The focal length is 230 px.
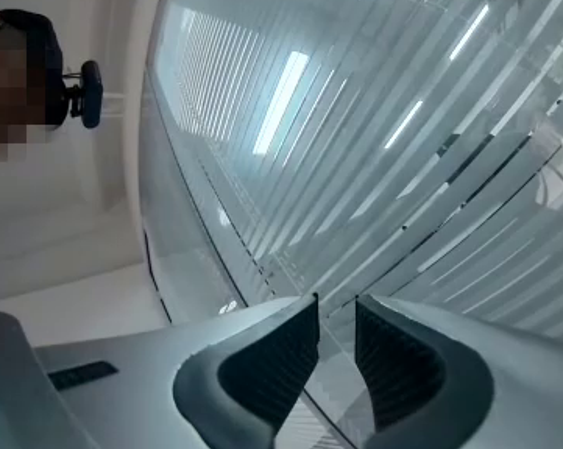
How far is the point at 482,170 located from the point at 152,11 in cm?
114.3

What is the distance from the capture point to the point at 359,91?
18.7 cm

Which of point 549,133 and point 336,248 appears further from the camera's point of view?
point 336,248

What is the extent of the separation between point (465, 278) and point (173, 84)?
0.731m

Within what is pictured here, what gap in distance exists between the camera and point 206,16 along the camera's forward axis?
14.67 inches

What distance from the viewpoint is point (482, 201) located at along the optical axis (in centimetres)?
13.4

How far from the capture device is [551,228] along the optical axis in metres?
0.099

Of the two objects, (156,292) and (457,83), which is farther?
(156,292)

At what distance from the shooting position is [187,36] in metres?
0.454

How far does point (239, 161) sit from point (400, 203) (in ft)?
0.878

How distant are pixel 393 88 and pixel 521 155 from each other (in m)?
0.116

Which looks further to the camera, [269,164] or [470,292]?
[269,164]

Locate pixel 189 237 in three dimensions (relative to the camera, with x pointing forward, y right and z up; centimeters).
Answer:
(64.4, -24.7, -3.9)

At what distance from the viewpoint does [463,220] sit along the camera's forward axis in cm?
14.8

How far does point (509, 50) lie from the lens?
0.082 m

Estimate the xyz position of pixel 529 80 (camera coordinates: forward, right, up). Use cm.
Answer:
(8.0, 15.7, 8.7)

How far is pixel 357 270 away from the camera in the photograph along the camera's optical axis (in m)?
0.248

